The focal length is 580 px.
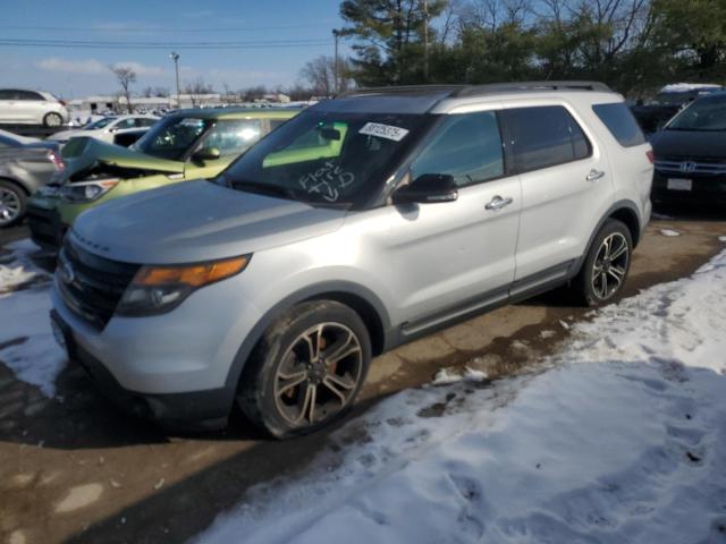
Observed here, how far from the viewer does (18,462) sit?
9.34 feet

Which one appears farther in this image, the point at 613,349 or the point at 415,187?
the point at 613,349

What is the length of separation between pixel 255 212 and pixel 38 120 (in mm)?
25924

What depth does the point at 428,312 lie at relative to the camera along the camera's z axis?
338cm

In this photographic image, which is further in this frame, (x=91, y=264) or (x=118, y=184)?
(x=118, y=184)

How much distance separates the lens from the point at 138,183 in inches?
227

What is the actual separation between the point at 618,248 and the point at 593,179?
2.55 feet

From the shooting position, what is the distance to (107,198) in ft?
18.2

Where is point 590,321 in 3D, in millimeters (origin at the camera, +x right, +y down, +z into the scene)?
(1733, 376, 4402)

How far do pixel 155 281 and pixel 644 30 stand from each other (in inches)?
1124

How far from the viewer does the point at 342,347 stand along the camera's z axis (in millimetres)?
3010

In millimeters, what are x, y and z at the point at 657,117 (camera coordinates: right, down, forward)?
(6899, -3629, 13539)

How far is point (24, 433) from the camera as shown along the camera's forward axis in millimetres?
3080

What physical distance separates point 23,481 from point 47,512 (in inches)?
12.1

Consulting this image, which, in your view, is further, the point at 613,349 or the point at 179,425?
the point at 613,349

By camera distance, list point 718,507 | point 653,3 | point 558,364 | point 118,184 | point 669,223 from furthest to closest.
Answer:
1. point 653,3
2. point 669,223
3. point 118,184
4. point 558,364
5. point 718,507

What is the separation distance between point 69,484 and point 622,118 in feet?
15.0

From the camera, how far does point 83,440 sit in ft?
9.87

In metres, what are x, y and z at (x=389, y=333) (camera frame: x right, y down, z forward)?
(0.15, 0.34, 3.21)

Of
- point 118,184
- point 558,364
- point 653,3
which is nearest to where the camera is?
point 558,364

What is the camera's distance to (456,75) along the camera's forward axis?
30422mm

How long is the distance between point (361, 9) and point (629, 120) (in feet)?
111

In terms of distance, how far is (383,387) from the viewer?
3529 mm
